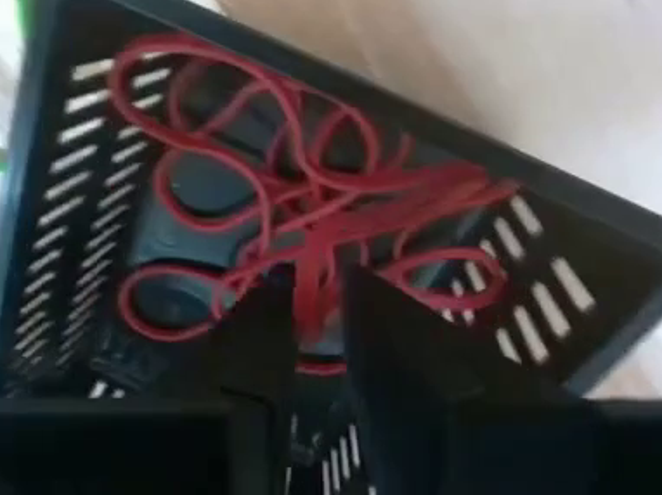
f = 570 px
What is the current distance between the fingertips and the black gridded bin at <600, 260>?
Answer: roughly 2.0 in
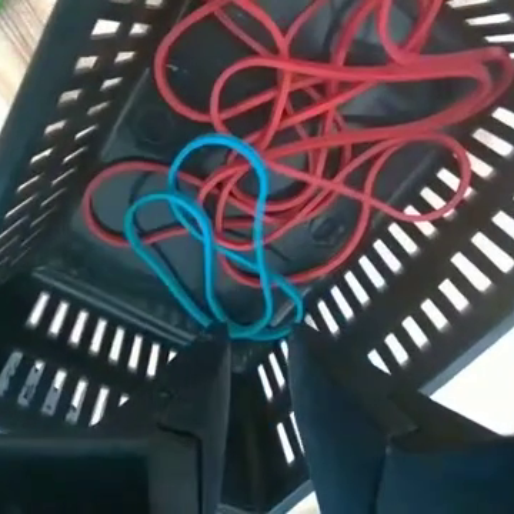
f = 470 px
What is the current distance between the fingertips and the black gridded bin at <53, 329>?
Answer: roughly 2.8 in
